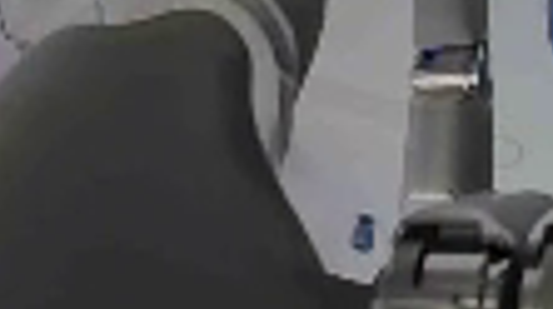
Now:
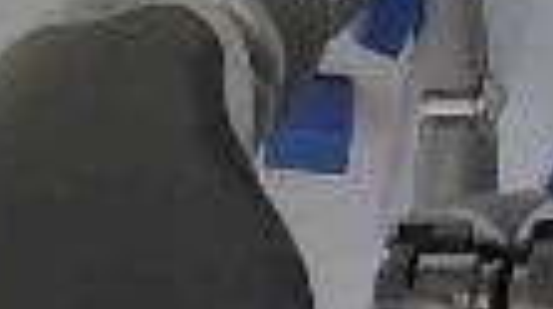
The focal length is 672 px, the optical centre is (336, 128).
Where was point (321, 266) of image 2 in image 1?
out of view
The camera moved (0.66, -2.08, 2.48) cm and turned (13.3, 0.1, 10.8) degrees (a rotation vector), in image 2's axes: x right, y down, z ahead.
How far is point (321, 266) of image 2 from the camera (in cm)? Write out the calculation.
Same point in image 1: out of view, so can't triangulate
Depth by eye: about 22.4 cm
